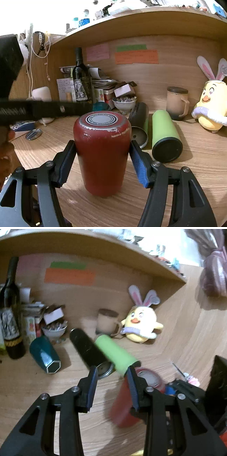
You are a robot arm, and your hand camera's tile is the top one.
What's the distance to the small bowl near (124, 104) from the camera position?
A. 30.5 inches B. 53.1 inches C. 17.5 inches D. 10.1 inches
C
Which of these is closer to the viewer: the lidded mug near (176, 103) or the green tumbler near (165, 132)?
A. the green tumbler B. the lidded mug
A
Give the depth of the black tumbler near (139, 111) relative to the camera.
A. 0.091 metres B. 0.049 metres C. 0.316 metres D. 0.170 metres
C
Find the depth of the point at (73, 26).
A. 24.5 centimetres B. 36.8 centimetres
B
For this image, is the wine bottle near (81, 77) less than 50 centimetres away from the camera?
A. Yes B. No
A
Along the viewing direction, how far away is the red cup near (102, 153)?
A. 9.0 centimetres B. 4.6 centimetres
A
